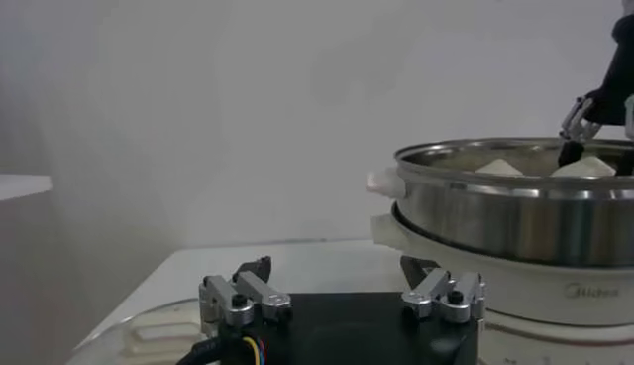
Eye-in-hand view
How far does the camera sit from the spot at (x=331, y=181)? Give it in cm. Roughly is fine.
The spot at (x=331, y=181) lies at roughly 68cm from the camera.

Which is at a greater distance from the camera, the spot at (x=317, y=74) or the steamer wall seen at (x=516, y=214)?
Of the spot at (x=317, y=74) and the steamer wall seen at (x=516, y=214), the one with the larger depth is the spot at (x=317, y=74).

what depth is the spot at (x=89, y=76) at
Give it in cm. Roughly is fine.
The spot at (x=89, y=76) lies at roughly 62cm from the camera.

Which lies at the greater depth: the spot at (x=609, y=340) or the spot at (x=351, y=181)?
Of the spot at (x=609, y=340) and the spot at (x=351, y=181), the camera is farther from the spot at (x=351, y=181).

Is the spot at (x=139, y=230) more in the foreground than the spot at (x=157, y=18)? True or false?
false

I'm wondering how far the steamer wall seen at (x=516, y=214) is from the spot at (x=157, y=18). Give it in cm. Roughly is fine.
In the real scene, the spot at (x=157, y=18) and the steamer wall seen at (x=516, y=214) are separated by 66cm, point to point.

